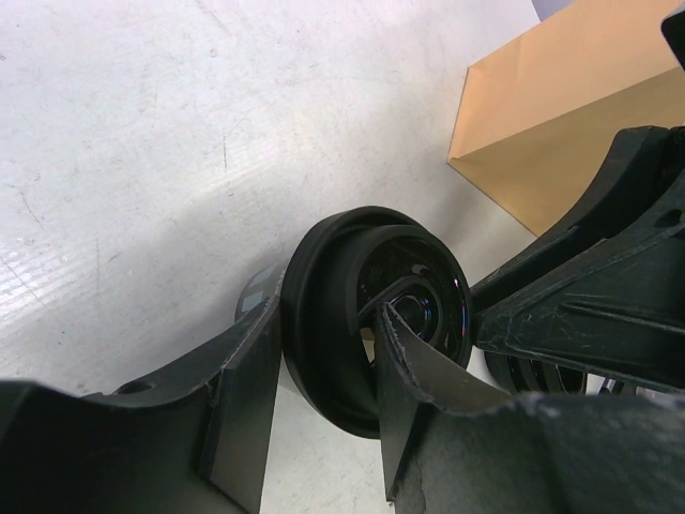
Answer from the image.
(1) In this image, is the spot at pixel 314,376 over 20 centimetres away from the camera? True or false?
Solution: false
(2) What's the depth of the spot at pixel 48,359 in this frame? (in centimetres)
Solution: approximately 17.7 centimetres
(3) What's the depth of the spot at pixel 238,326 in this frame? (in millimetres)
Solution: approximately 115 millimetres
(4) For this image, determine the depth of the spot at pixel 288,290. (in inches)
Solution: approximately 5.5 inches
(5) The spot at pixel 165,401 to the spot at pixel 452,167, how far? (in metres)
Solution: approximately 0.321 metres
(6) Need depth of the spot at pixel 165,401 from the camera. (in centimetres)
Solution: approximately 6.1 centimetres
